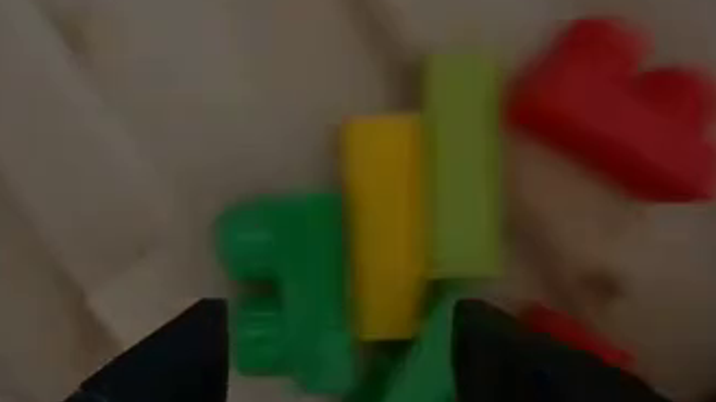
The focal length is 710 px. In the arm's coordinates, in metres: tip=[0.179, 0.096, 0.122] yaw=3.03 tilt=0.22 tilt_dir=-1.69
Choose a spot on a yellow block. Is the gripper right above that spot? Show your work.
Yellow block: pixel (381, 222)
Spot straight below the gripper: (311, 216)
Gap right in the image ~ 0.023 m
Gap up in the image ~ -0.004 m
Image right, in the arm's axes = (cos(yaw), sin(yaw)) = (cos(3.03), sin(3.03)) = (-0.994, 0.111)
Image up, in the arm's axes = (-sin(yaw), cos(yaw)) = (-0.111, -0.994)
Move = gap right * image right + gap up * image up = 0.023 * (-0.994, 0.111) + (-0.004) * (-0.111, -0.994) = (-0.022, 0.007) m
Goal = tip + move = (0.179, 0.096) + (-0.022, 0.007) = (0.157, 0.103) m
Distance to move = sqrt((-0.022)**2 + 0.007**2) = 0.023 m
Lined up (within 0.02 m)? 0.023 >= 0.02, so no
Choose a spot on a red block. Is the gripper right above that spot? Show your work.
Red block: pixel (621, 103)
Spot straight below the gripper: (311, 216)
Gap right in the image ~ 0.093 m
Gap up in the image ~ 0.036 m
Image right, in the arm's axes = (cos(yaw), sin(yaw)) = (cos(3.03), sin(3.03)) = (-0.994, 0.111)
Image up, in the arm's axes = (-sin(yaw), cos(yaw)) = (-0.111, -0.994)
Move = gap right * image right + gap up * image up = 0.093 * (-0.994, 0.111) + 0.036 * (-0.111, -0.994) = (-0.096, -0.025) m
Goal = tip + move = (0.179, 0.096) + (-0.096, -0.025) = (0.083, 0.071) m
Distance to move = sqrt((-0.096)**2 + (-0.025)**2) = 0.099 m
Lined up (within 0.02 m)? 0.099 >= 0.02, so no
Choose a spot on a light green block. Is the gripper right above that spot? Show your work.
Light green block: pixel (464, 159)
Spot straight below the gripper: (311, 216)
Gap right in the image ~ 0.049 m
Gap up in the image ~ 0.017 m
Image right, in the arm's axes = (cos(yaw), sin(yaw)) = (cos(3.03), sin(3.03)) = (-0.994, 0.111)
Image up, in the arm's axes = (-sin(yaw), cos(yaw)) = (-0.111, -0.994)
Move = gap right * image right + gap up * image up = 0.049 * (-0.994, 0.111) + 0.017 * (-0.111, -0.994) = (-0.051, -0.011) m
Goal = tip + move = (0.179, 0.096) + (-0.051, -0.011) = (0.128, 0.085) m
Distance to move = sqrt((-0.051)**2 + (-0.011)**2) = 0.052 m
Lined up (within 0.02 m)? 0.052 >= 0.02, so no
